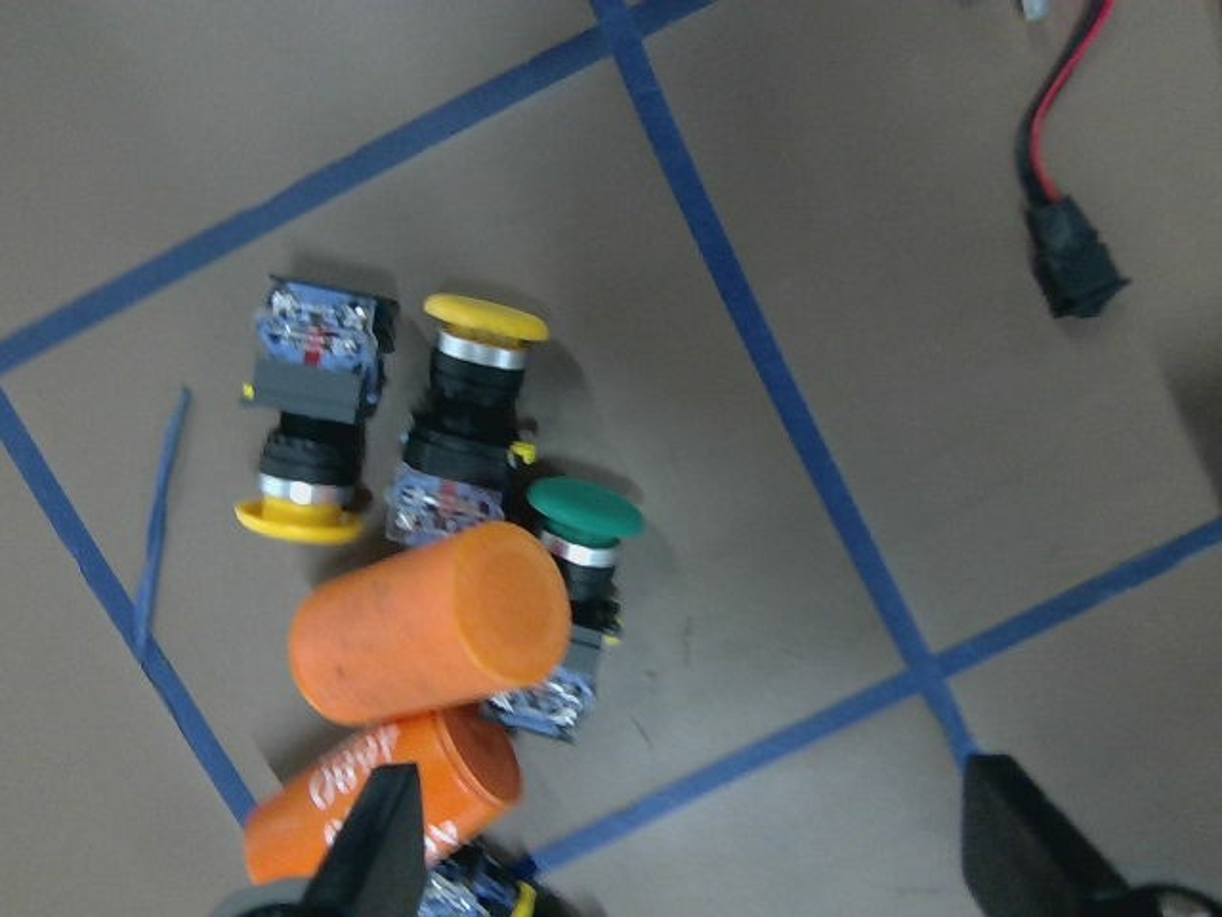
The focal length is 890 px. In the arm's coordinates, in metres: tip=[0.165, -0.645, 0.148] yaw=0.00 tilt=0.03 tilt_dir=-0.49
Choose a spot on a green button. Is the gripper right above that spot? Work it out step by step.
Green button: at (587, 514)
Going straight down, the gripper lands at: (644, 571)
Gap right in the picture ≈ -0.019 m
Gap up in the picture ≈ 0.027 m
Picture right, in the arm's axes = (cos(yaw), sin(yaw)) = (cos(0.00), sin(0.00)) = (1.000, 0.000)
Picture up, in the arm's axes = (-sin(yaw), cos(yaw)) = (0.000, 1.000)
Move = gap right * picture right + gap up * picture up = -0.019 * (1.000, 0.000) + 0.027 * (0.000, 1.000) = (-0.019, 0.027) m
Goal = tip + move = (0.165, -0.645) + (-0.019, 0.027) = (0.146, -0.618) m
Length of the move = sqrt((-0.019)^2 + 0.027^2) = 0.033 m
Lined up (within 0.02 m)? 0.033 >= 0.02, so no
